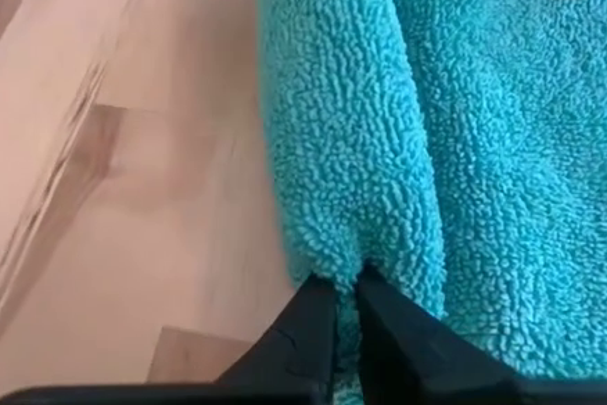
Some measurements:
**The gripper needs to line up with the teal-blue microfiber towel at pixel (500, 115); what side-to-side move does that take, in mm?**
right by 48 mm

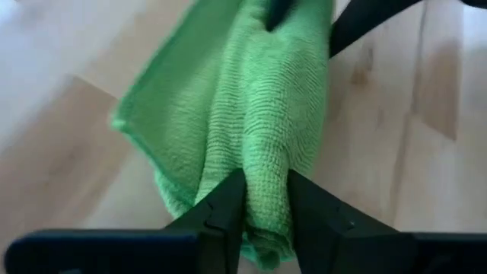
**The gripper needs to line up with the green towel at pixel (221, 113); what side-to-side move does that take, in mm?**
left by 21 mm

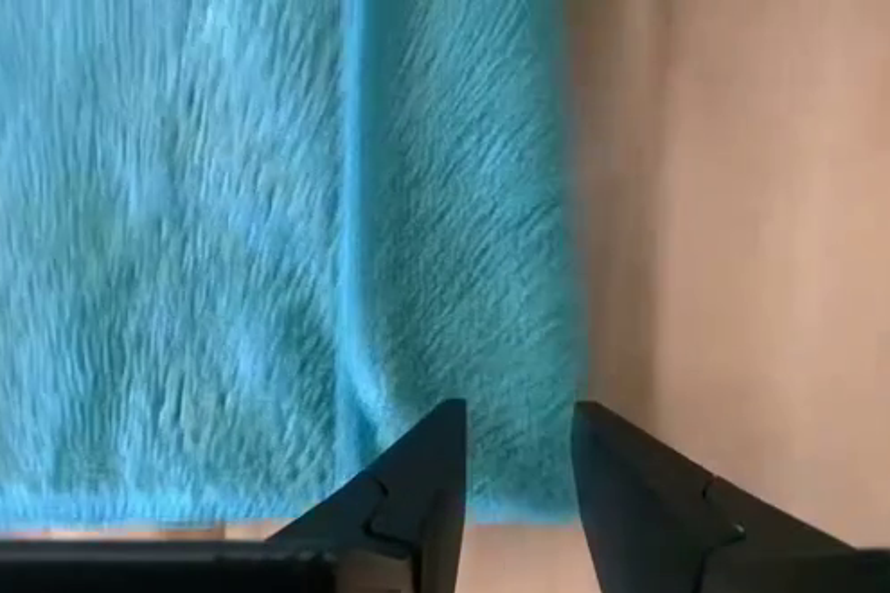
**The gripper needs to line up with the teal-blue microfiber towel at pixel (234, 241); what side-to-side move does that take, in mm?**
left by 61 mm

